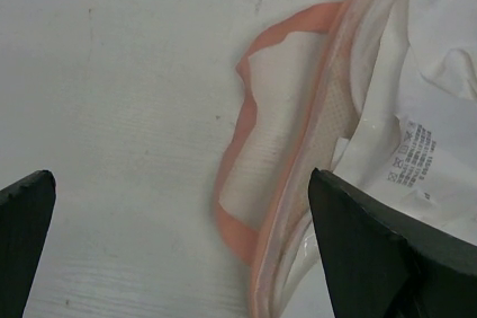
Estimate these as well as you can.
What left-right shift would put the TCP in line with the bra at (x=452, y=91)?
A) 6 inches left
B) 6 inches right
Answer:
B)
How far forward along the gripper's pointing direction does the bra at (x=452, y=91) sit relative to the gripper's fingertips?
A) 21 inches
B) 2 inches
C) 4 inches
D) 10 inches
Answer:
C)
